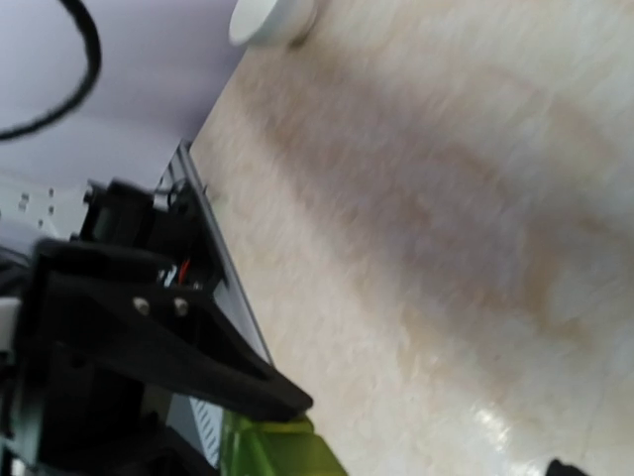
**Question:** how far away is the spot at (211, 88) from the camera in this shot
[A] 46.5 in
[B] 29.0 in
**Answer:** B

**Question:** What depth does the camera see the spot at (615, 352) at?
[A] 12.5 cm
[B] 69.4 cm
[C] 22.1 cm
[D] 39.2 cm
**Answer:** C

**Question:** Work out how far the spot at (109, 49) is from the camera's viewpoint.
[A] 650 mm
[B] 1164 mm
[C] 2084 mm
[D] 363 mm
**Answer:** A

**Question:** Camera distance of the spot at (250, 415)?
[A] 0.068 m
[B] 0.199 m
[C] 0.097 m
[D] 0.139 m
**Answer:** D

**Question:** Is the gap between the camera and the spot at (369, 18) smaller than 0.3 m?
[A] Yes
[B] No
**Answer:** B

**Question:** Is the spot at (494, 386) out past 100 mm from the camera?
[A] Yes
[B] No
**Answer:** A

